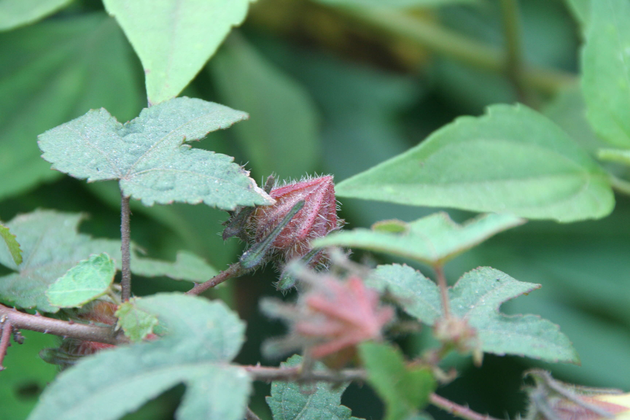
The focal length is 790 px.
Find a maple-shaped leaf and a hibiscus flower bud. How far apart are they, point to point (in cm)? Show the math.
Maple-shaped leaf: pixel (155, 155), depth ≈ 16.6 cm
Hibiscus flower bud: pixel (301, 221), depth ≈ 17.2 cm
Gap across the image ≈ 3.3 cm
Depth gap = 17.2 − 16.6 = 0.6 cm
Distance = √(gap across the image² + depth gap²) = √(3.3² + 0.6²) = 3.4 cm
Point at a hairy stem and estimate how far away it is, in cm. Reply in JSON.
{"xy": [125, 247], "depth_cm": 16.5}
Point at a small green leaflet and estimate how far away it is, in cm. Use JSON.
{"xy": [494, 170], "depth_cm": 19.3}
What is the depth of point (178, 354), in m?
0.14
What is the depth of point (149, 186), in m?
0.16
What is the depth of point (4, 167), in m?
0.24
